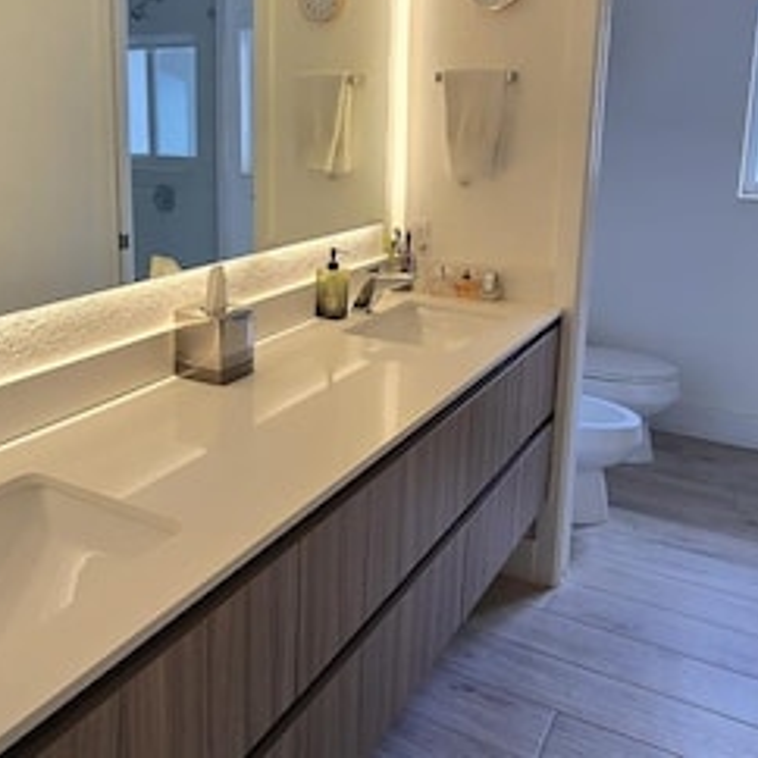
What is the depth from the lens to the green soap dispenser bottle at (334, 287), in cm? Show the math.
Edges: (332, 246), (332, 320)
Real size parallel to the image plane ≈ 20.0 cm
Size in the image = 320 - 246 = 74 px
Focal length ≈ 880 px
Distance = focal length × real size / size in the image = 880 × 20.0 / 74 = 237.8 cm
